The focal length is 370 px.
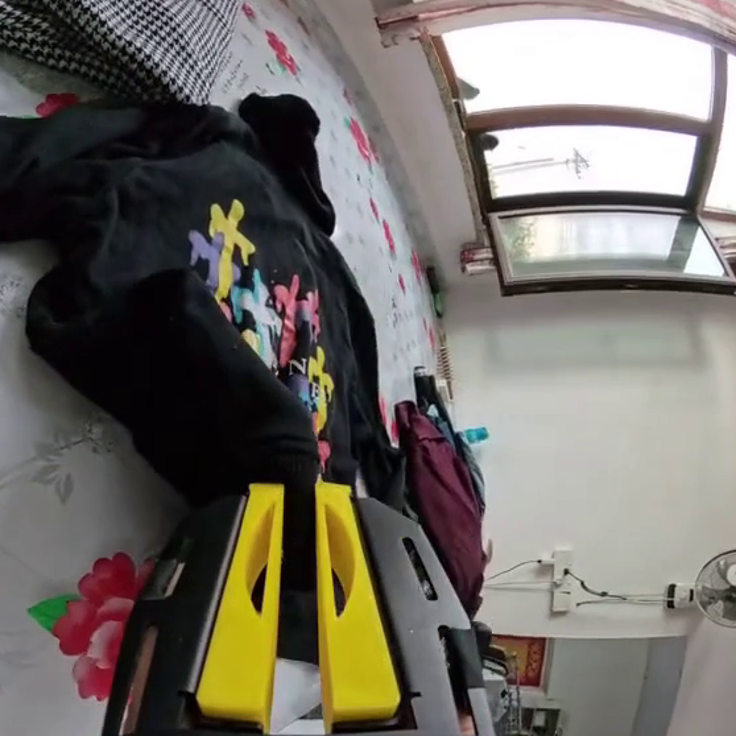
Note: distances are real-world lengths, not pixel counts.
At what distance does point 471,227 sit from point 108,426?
217.3cm

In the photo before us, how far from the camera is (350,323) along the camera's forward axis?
688mm

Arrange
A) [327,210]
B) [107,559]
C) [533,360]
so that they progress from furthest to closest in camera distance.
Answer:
1. [533,360]
2. [327,210]
3. [107,559]

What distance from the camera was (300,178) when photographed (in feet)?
1.83

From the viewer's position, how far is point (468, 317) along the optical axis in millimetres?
2351

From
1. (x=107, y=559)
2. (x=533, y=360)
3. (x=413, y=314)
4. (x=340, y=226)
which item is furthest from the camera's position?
(x=533, y=360)

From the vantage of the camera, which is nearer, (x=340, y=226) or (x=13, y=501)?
(x=13, y=501)

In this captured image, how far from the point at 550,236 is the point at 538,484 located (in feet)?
4.68

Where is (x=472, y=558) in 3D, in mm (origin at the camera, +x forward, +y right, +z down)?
(999, 337, 548)

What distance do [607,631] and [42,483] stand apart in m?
2.18

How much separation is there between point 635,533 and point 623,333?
1.08 metres

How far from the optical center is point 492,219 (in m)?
2.16

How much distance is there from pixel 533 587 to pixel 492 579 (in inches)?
8.64

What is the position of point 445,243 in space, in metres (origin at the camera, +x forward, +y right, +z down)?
(2.163, 0.452, -0.736)

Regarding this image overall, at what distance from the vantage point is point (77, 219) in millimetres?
198

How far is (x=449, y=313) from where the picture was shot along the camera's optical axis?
7.912ft

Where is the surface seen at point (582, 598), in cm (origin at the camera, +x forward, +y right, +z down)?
(144.7, 113.0, 102.9)

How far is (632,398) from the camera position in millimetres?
1780

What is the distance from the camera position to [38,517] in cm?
15.6

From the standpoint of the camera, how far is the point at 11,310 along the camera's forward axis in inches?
6.73

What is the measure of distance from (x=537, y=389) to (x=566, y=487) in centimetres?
55.1

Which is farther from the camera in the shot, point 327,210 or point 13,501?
point 327,210

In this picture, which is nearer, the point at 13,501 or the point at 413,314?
the point at 13,501
